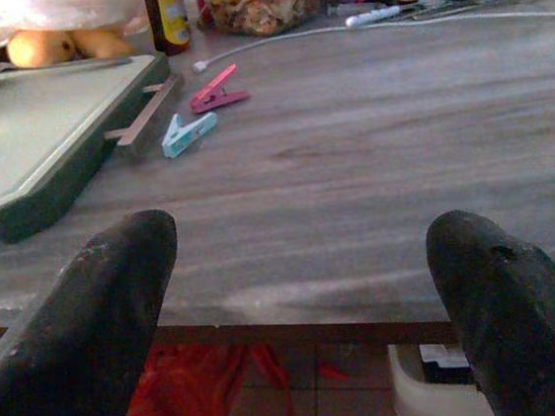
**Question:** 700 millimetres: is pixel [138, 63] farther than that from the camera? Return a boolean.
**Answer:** false

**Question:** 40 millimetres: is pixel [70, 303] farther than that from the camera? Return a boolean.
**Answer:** true

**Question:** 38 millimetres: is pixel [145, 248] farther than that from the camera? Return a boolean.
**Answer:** true

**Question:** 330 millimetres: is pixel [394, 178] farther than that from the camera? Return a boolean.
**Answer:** false

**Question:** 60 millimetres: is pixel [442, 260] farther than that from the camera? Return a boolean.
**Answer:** true

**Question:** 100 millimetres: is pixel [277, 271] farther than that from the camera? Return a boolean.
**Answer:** true

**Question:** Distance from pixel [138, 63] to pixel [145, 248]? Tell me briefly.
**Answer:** The straight-line distance between pixel [145, 248] and pixel [138, 63] is 369 millimetres.

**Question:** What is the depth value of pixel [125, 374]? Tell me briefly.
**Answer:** Pixel [125, 374] sits 72 millimetres from the camera.

